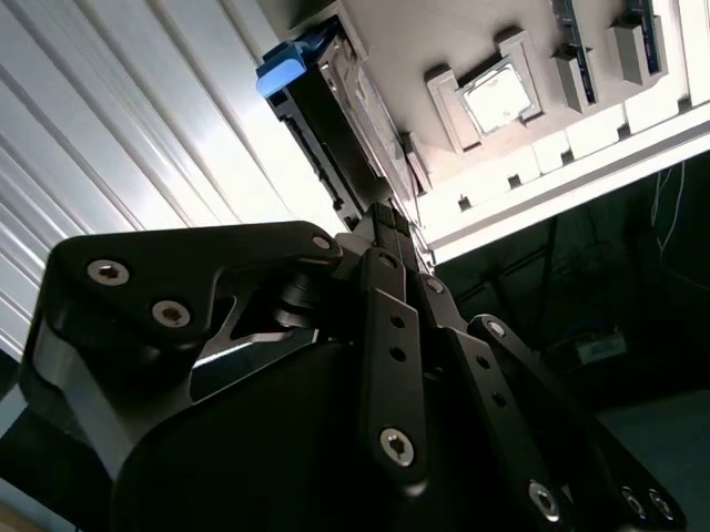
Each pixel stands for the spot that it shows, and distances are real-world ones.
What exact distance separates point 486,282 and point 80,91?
3.951 feet

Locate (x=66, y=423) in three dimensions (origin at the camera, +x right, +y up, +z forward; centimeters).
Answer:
(-5.4, -3.0, 8.1)

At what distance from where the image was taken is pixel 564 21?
254 mm

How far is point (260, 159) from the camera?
323 mm

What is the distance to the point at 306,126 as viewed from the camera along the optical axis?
0.16 meters

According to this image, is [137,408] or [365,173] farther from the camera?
[365,173]

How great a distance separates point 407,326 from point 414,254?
0.05 m

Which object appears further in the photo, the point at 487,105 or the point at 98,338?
the point at 487,105

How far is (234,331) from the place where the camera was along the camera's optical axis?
0.331 feet

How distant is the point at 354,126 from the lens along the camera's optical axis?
0.16 m

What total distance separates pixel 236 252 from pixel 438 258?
287 millimetres

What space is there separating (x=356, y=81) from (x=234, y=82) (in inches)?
4.92

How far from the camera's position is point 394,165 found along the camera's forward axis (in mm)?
203

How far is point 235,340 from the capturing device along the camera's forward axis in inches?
3.90

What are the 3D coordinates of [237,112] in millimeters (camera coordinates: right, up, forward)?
(-81, 106, 305)

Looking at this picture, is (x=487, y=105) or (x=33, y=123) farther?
(x=33, y=123)

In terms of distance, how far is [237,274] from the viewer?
0.09m
